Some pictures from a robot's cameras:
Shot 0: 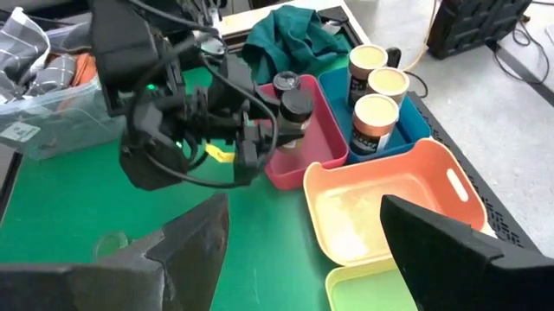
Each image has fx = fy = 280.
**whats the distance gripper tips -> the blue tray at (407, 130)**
41.7 cm.

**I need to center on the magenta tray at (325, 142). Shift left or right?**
Right.

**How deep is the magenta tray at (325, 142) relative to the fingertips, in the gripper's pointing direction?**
38.6 cm.

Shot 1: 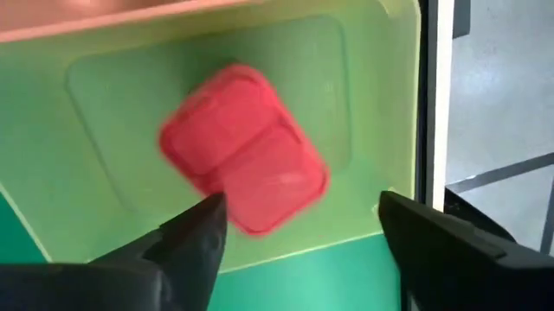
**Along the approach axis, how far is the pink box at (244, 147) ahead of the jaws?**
0.7 cm.

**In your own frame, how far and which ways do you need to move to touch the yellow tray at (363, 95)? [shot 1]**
Right: 4.1 cm, up: 3.0 cm, forward: 8.0 cm.

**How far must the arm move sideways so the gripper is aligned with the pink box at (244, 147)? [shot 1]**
Left: 2.4 cm.

